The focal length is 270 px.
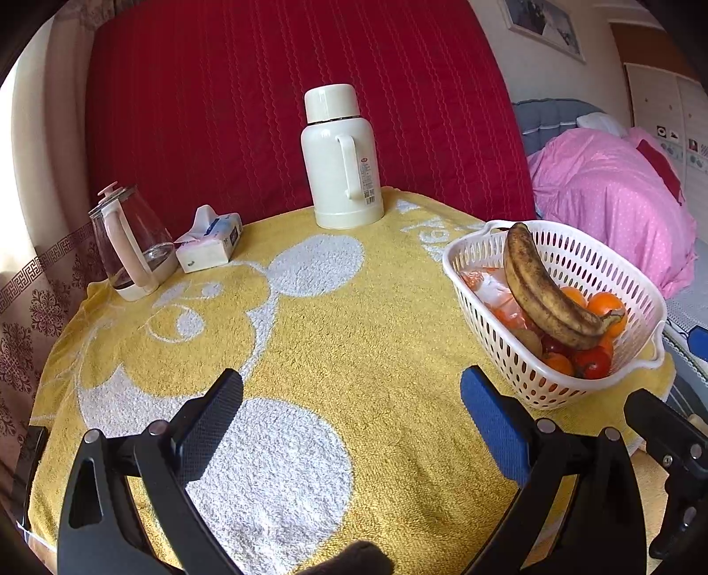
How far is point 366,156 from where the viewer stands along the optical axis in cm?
39.3

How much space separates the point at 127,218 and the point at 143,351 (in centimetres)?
24.0

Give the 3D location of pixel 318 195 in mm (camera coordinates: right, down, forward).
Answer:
(-55, -162, 434)

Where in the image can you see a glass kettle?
[130,248]

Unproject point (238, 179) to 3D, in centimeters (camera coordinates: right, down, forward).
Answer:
(-35.1, -35.3, 74.9)

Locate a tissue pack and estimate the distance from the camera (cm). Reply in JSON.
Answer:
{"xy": [210, 241], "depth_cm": 38.6}

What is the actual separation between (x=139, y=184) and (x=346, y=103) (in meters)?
0.79

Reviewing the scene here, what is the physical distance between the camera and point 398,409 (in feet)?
0.56

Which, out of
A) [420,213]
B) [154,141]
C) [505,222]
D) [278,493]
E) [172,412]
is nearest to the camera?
[278,493]

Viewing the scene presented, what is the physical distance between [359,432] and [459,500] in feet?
0.26

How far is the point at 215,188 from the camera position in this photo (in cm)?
74.1

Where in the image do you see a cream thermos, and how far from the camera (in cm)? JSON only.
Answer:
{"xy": [341, 159], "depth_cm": 37.6}

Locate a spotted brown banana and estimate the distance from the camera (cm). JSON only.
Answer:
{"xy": [544, 297], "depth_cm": 13.4}

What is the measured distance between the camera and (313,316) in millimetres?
270

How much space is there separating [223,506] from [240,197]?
0.82 meters

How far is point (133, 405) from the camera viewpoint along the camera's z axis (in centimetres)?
18.9

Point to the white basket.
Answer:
(509, 354)

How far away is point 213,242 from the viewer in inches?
15.20

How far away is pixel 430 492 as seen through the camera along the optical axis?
4.69 inches

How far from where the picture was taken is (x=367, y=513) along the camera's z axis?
0.12 meters

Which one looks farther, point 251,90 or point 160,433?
point 251,90

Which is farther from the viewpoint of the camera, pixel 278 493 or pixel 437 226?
pixel 437 226
